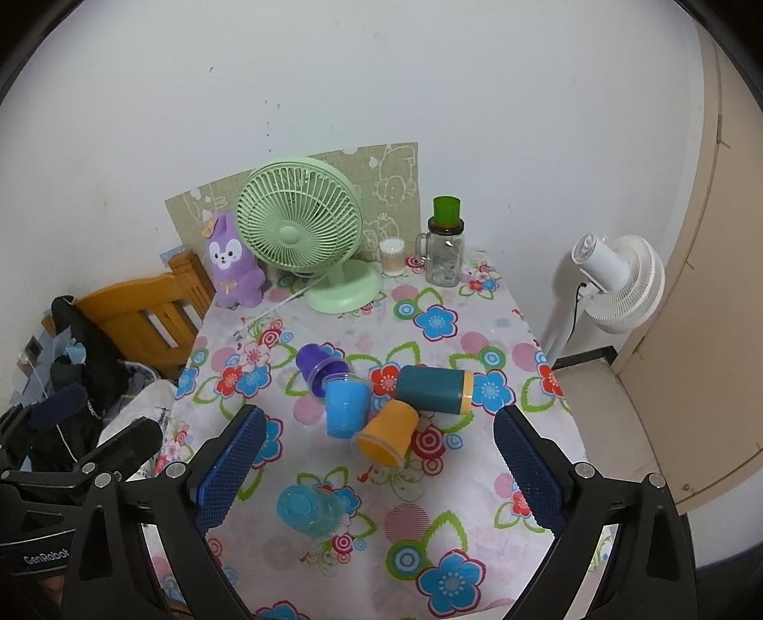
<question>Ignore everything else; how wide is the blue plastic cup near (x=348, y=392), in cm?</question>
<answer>around 6.3 centimetres</answer>
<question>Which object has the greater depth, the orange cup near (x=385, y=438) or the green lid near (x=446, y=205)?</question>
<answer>the green lid</answer>
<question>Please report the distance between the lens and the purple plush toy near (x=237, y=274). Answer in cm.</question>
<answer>around 58.9 centimetres</answer>
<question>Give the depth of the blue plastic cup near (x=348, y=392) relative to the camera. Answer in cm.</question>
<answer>around 39.3 centimetres</answer>
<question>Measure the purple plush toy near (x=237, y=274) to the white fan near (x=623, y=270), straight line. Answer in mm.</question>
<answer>around 948 millimetres</answer>
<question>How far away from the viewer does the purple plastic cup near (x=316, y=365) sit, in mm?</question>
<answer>around 427 millimetres</answer>
